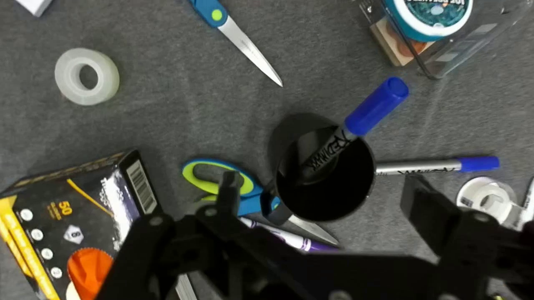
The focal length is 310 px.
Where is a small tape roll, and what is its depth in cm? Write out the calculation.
Location: (78, 57)
Edges: (81, 104), (92, 50)
Span in the image = √((92 − 81)² + (104 − 50)²) = 55 px
True span ≈ 5.4 cm
Distance from the camera = focal length × true span / span in the image = 310 × 5.4 / 55 = 30.4 cm
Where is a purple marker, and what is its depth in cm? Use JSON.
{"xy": [301, 243], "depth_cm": 36.0}
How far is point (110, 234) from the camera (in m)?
0.293
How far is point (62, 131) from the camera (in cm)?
32.6
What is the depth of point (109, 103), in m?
0.322
